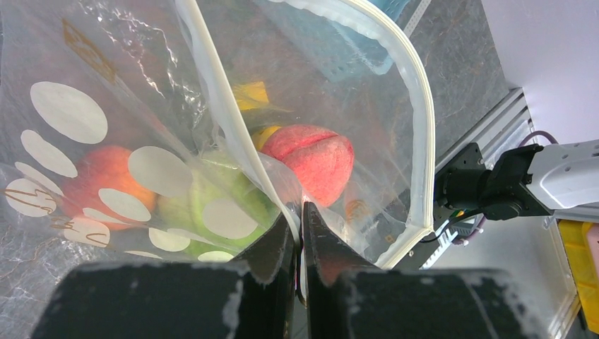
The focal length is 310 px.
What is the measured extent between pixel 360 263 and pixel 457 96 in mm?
526

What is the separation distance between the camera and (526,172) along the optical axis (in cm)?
36.8

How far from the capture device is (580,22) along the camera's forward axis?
497 millimetres

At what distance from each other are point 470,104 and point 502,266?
12.70 inches

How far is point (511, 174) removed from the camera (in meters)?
0.384

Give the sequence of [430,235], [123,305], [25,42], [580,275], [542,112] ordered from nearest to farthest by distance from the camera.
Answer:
[123,305]
[25,42]
[430,235]
[542,112]
[580,275]

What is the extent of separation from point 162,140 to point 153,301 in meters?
0.255

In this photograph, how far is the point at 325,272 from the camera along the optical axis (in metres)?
0.069

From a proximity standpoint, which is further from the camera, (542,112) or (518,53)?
(542,112)

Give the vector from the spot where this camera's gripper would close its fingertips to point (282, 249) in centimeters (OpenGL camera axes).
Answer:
(-0.4, -0.4, 6.1)

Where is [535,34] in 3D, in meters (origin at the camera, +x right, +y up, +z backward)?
(0.419, 0.247, -0.549)

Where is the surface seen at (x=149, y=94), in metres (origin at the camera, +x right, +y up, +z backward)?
(-0.136, 0.067, -0.266)

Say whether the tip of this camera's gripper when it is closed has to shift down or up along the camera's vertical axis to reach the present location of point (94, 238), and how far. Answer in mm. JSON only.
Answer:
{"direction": "down", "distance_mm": 40}

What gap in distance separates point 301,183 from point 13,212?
0.752 feet

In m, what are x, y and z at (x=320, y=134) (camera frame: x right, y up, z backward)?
(0.012, 0.026, -0.226)

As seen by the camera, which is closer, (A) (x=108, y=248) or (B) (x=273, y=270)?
(B) (x=273, y=270)

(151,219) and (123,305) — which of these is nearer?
(123,305)

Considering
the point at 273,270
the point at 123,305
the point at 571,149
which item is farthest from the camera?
the point at 571,149

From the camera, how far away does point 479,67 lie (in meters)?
0.550

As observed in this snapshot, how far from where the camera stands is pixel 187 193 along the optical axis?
24.5 centimetres

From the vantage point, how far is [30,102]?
0.237 m

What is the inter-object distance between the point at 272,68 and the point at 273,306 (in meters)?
0.330

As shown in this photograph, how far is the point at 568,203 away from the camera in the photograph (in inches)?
13.40

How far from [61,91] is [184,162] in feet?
0.375

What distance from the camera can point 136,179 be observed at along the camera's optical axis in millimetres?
244

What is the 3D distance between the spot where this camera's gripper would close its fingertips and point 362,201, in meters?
0.274

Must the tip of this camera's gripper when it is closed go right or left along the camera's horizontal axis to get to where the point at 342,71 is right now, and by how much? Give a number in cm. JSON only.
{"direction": "right", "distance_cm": 5.0}
